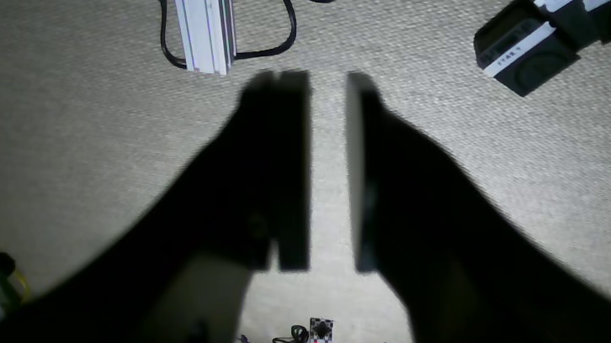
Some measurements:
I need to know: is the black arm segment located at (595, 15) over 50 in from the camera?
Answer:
No
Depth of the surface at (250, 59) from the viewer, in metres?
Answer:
About 0.725 m
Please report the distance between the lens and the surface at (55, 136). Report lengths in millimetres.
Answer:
About 923 mm
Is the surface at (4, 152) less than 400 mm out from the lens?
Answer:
No
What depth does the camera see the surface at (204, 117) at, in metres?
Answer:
About 0.832 m
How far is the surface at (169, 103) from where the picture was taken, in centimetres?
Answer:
About 81.8 cm
